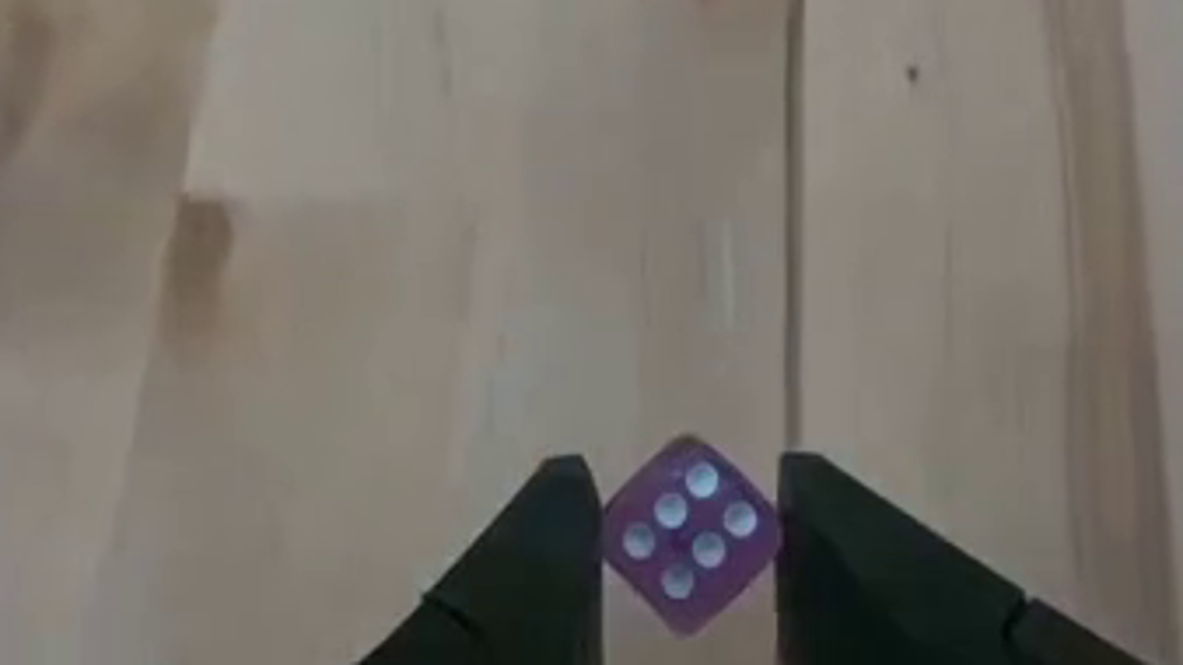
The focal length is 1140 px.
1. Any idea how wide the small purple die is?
The span of the small purple die from edge to edge is 14 mm.
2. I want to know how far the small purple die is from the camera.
The distance between the lens and the small purple die is 102 mm.
